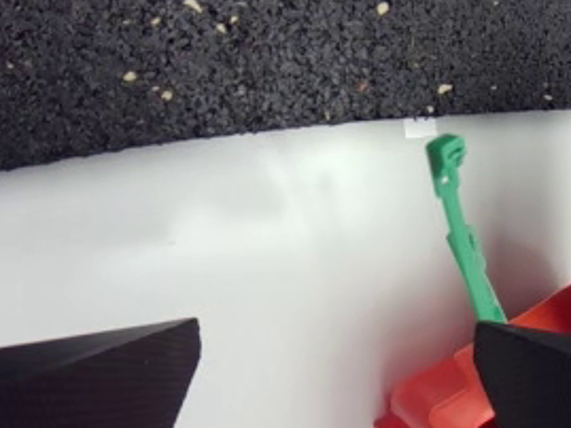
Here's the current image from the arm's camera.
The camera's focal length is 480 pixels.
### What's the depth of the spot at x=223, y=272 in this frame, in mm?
170 mm.

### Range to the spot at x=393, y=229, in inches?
7.4 in.

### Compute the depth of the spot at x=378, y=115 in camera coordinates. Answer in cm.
16.2 cm.

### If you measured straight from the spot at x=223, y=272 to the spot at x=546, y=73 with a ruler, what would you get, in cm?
15.7 cm.

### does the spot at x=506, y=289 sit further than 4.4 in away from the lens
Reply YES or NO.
YES.

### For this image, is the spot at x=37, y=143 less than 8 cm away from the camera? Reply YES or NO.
NO.

